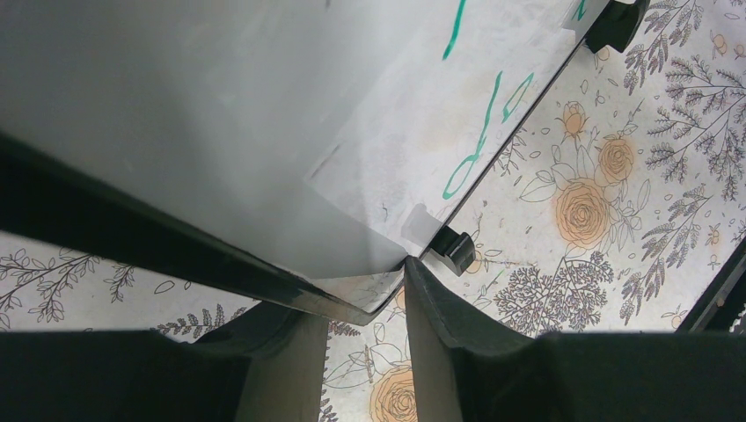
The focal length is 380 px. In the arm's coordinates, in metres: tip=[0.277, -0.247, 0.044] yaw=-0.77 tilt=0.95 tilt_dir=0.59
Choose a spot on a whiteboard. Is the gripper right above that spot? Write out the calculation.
Whiteboard: pixel (288, 119)
Going straight down, the gripper lands at: (369, 262)
Error right in the image: about -0.038 m
Error up in the image: about 0.026 m
Image right, in the arm's axes = (cos(yaw), sin(yaw)) = (cos(-0.77), sin(-0.77)) = (0.718, -0.696)
Image up, in the arm's axes = (-sin(yaw), cos(yaw)) = (0.696, 0.718)
Move = error right * image right + error up * image up = -0.038 * (0.718, -0.696) + 0.026 * (0.696, 0.718) = (-0.009, 0.045) m
Goal = tip + move = (0.277, -0.247) + (-0.009, 0.045) = (0.268, -0.202) m
Distance to move = sqrt((-0.009)^2 + 0.045^2) = 0.046 m
Lined up (within 0.02 m)? 0.046 >= 0.02, so no
